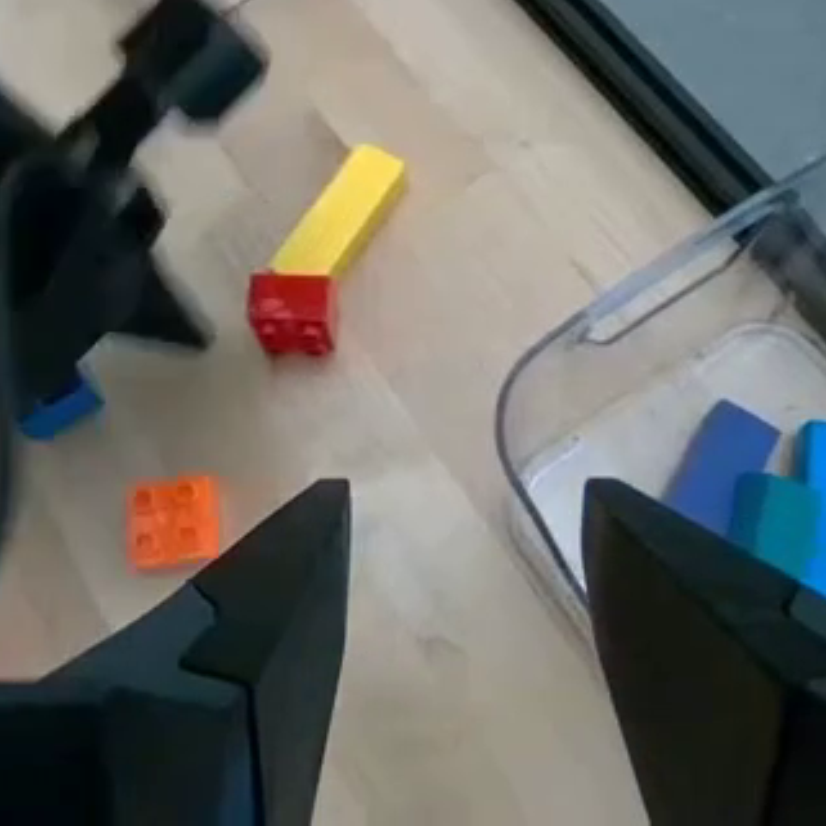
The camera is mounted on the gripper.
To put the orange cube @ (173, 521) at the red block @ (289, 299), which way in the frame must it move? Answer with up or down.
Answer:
up
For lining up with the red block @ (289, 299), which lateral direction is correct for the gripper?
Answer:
left
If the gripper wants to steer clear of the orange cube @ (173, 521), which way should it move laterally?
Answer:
right
